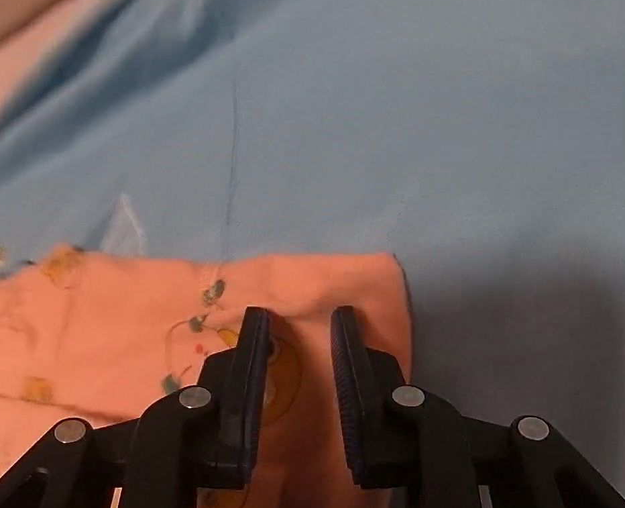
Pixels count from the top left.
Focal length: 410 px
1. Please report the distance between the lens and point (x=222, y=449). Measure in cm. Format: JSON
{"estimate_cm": 6.9}
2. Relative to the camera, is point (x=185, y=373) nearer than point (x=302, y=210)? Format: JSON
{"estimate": true}
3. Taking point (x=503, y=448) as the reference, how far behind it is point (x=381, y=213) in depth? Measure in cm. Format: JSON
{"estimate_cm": 6.2}
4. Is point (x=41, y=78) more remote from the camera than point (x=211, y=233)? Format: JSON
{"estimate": true}
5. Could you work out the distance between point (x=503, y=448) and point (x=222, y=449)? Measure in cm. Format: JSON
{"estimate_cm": 5.4}
